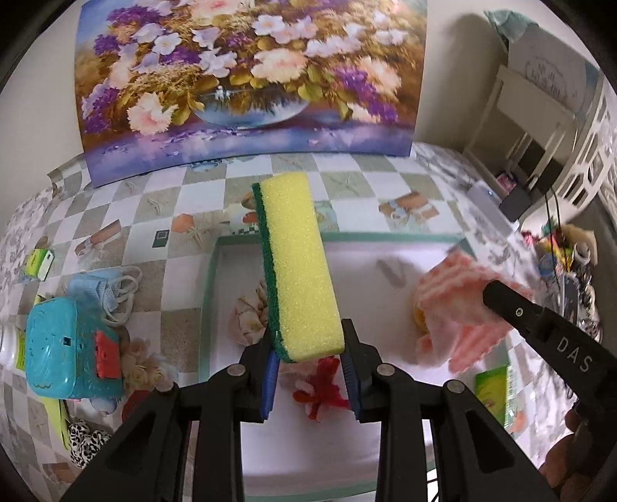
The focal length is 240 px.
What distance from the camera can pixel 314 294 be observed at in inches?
3.95

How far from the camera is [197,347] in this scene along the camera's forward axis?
0.608ft

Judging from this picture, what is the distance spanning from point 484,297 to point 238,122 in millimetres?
358

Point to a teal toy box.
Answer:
(73,348)

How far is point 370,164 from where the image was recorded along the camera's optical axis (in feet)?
1.136

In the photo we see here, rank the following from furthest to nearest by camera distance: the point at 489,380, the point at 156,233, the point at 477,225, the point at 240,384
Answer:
the point at 477,225 > the point at 156,233 > the point at 489,380 > the point at 240,384

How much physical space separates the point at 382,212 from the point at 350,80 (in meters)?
0.212

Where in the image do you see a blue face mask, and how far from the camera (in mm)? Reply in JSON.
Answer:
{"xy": [104, 286], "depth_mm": 183}

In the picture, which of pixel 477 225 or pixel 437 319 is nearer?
pixel 437 319

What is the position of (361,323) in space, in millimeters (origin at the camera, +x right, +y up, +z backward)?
(50, -53, -210)

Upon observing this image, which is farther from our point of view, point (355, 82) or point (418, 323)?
point (355, 82)

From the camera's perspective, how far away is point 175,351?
0.180 metres

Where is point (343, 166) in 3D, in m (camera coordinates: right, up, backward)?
(0.055, 0.150, -0.335)

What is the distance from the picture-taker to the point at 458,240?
25.2 centimetres

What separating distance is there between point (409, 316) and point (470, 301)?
90 mm

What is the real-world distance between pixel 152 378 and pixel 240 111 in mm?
347

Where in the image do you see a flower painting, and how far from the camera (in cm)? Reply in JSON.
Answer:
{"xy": [247, 77], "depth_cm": 24.7}

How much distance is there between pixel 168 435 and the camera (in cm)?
4.7

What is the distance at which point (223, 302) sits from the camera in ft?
0.680

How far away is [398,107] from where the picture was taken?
1.021 feet

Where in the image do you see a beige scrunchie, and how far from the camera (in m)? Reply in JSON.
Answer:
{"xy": [247, 317], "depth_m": 0.178}
